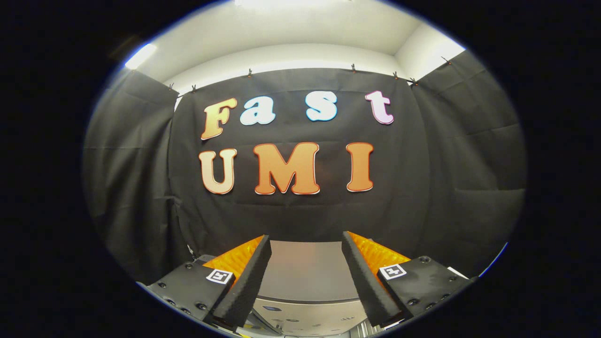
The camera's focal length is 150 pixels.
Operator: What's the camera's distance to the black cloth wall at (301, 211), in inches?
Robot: about 30.4 inches
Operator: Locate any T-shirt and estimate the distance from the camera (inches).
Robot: I'd need a view that shows the T-shirt, and this one doesn't.
